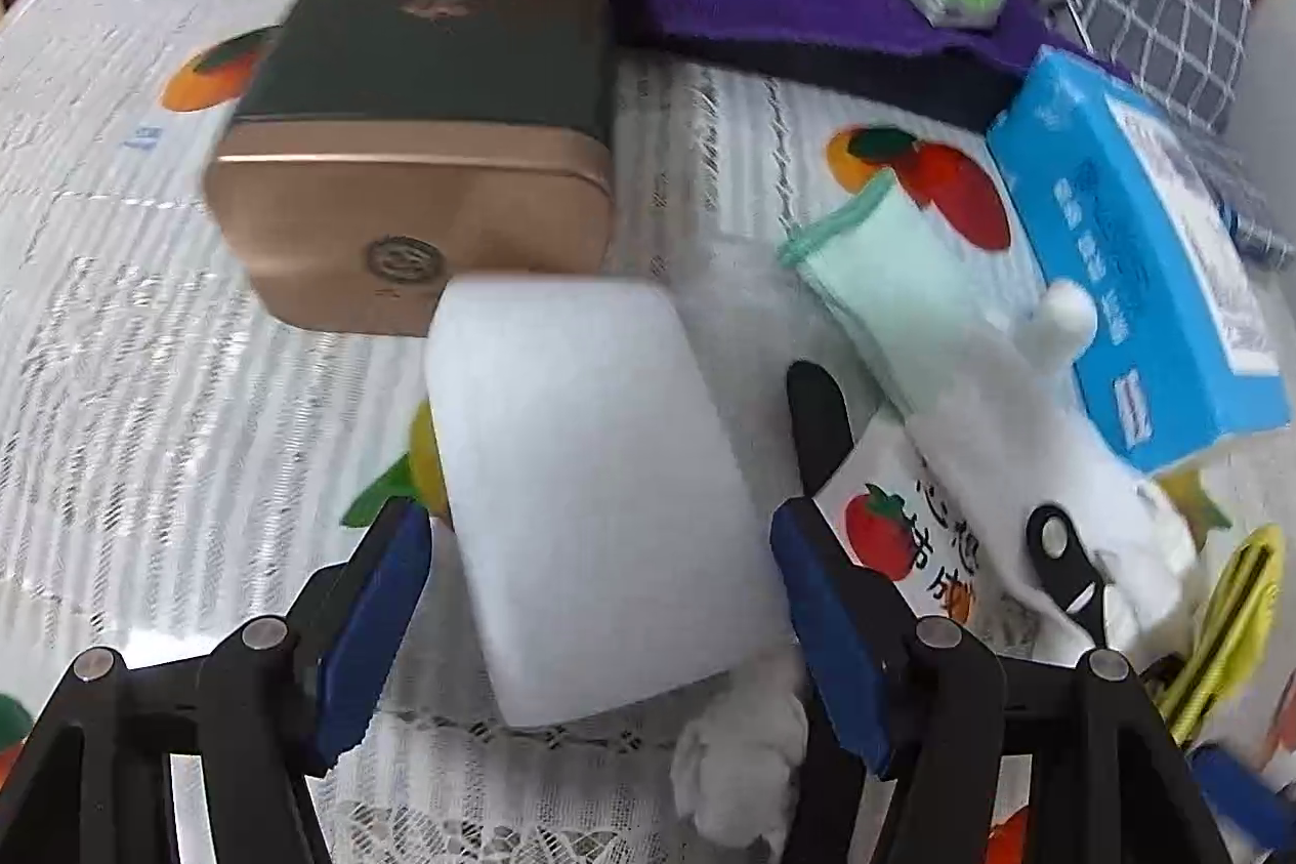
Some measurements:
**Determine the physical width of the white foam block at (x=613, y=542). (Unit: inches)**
2.0 in

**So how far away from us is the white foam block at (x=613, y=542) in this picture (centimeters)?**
10.4 cm

